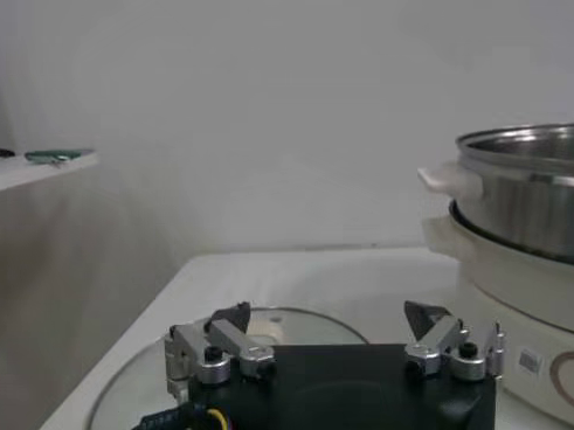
Tell me which of the spot at (511, 217) and the spot at (16, 179) is more distant from the lens. -> the spot at (16, 179)
How far apart are the spot at (16, 179) and the spot at (164, 282) in real space, point to point (m)? -> 0.37 meters
So how far away from us is the spot at (164, 282) in this picture (m)? -> 0.78 meters
Is the spot at (235, 23) farther from the camera than the spot at (512, 196)? Write 1 for yes and 0 for no. -> 1
